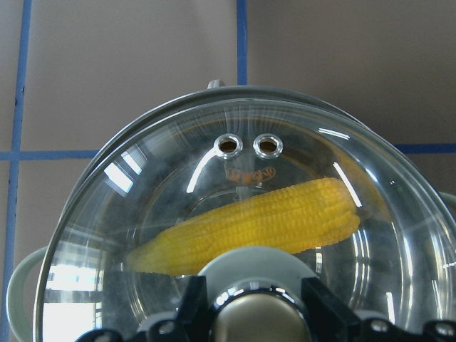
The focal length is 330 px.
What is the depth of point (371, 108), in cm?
34.0
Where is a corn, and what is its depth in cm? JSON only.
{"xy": [256, 228], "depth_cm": 23.6}
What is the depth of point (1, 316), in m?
0.330
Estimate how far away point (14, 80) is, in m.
0.360
